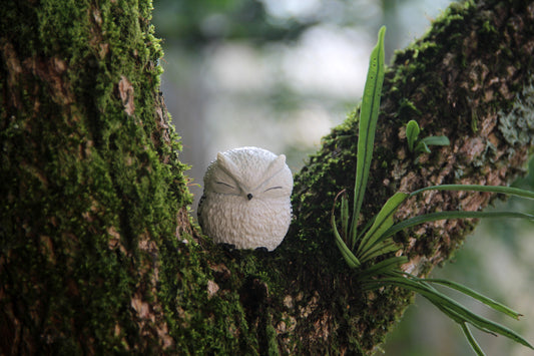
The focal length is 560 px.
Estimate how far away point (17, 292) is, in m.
0.223
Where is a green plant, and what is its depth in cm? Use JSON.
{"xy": [424, 141], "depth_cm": 30.0}
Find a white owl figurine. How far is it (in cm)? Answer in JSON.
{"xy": [246, 199], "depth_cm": 29.3}
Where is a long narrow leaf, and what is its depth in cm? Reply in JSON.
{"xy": [367, 126], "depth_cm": 28.7}
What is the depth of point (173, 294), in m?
0.243
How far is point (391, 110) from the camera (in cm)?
32.8
